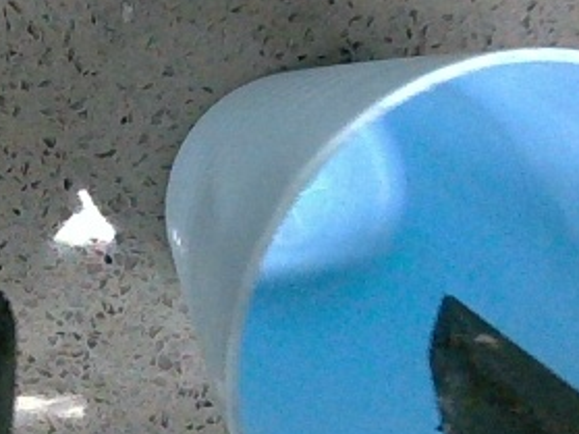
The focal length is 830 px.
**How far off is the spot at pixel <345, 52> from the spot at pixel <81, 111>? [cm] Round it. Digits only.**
6

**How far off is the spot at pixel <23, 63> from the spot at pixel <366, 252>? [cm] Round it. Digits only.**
9

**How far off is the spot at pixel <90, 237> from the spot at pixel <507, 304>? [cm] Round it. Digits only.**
8

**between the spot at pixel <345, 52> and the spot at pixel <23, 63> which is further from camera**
spot at pixel <345, 52>

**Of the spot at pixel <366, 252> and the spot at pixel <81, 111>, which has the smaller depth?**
spot at pixel <81, 111>

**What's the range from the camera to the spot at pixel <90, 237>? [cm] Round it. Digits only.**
17

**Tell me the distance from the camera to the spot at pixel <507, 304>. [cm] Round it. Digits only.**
16

